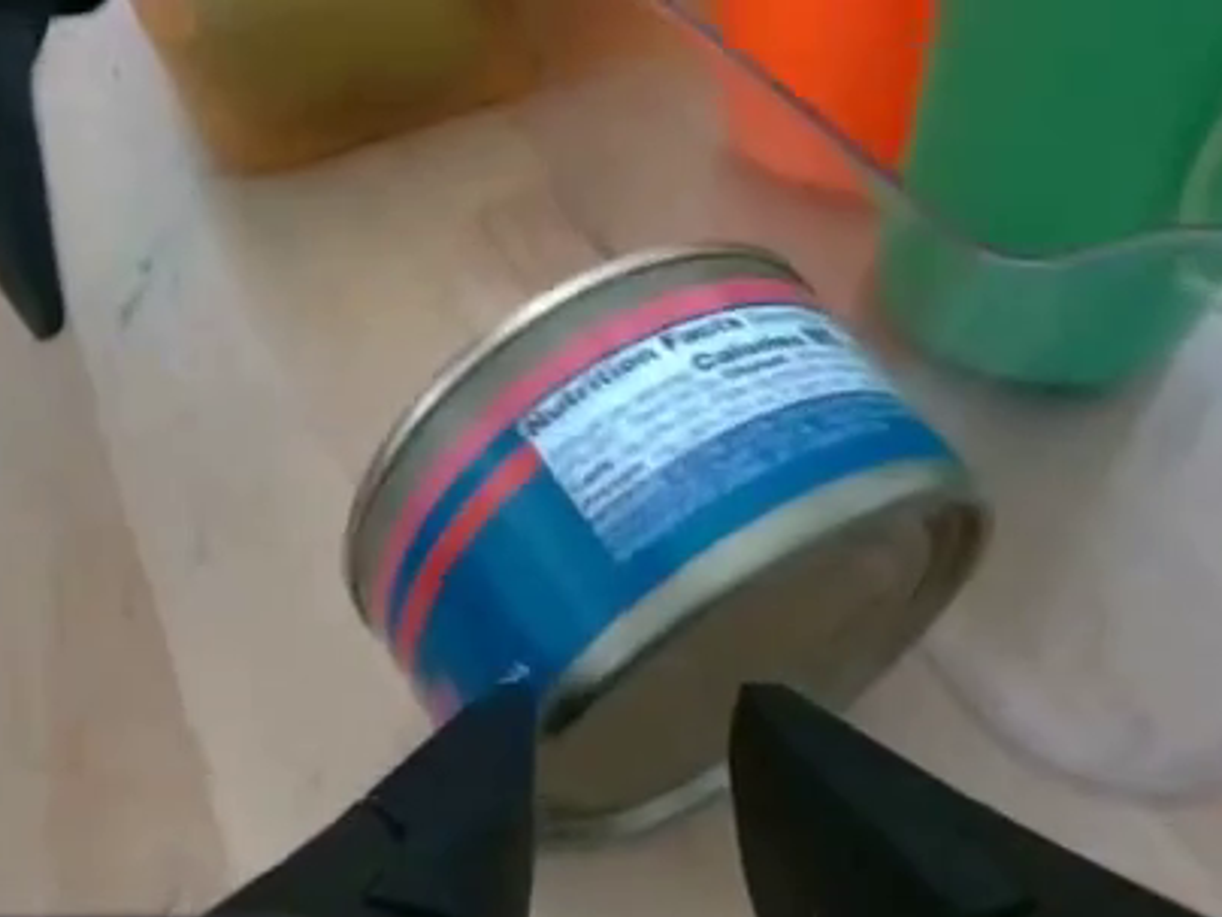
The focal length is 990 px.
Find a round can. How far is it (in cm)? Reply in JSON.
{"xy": [666, 519], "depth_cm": 10.5}
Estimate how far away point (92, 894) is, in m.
0.17
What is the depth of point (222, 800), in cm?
17.4
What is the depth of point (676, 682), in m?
0.13
